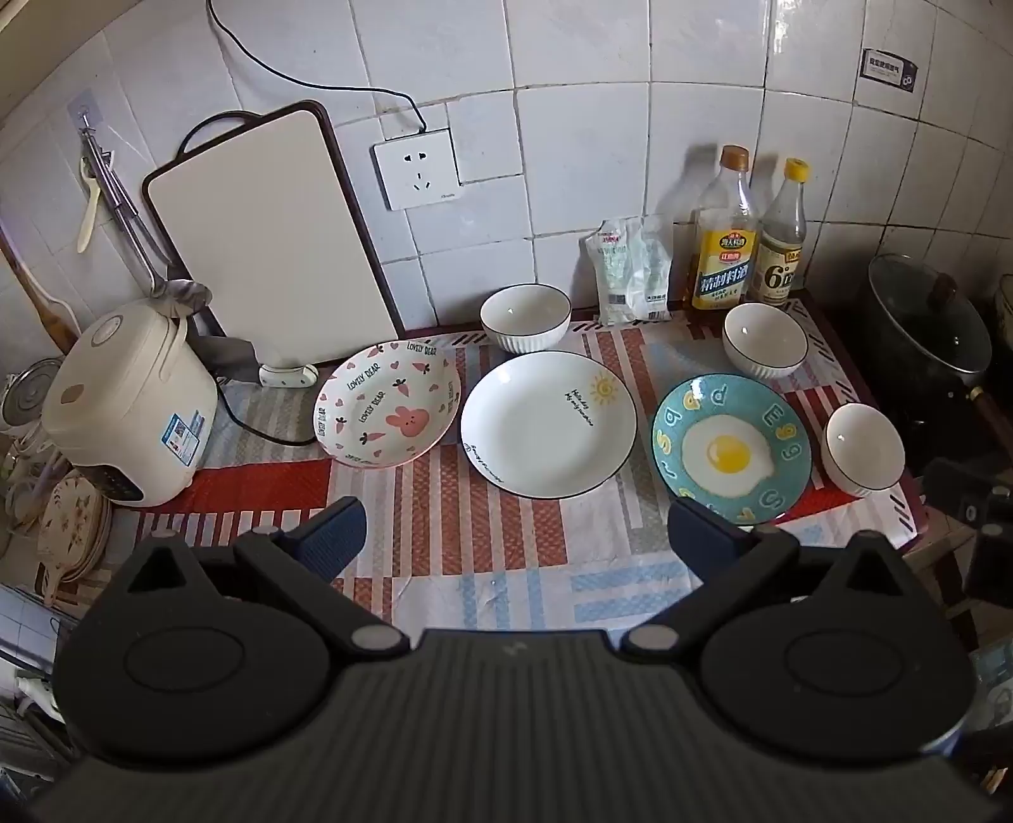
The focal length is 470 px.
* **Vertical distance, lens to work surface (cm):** 48.1
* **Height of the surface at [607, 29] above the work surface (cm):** 39.8
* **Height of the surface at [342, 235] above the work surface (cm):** 20.2
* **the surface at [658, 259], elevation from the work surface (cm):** 9.0
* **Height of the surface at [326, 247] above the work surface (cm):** 19.1
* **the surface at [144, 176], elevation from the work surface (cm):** 36.6
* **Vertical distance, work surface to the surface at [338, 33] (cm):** 44.0
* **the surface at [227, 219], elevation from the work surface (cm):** 26.6
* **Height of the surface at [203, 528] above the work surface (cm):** 0.0
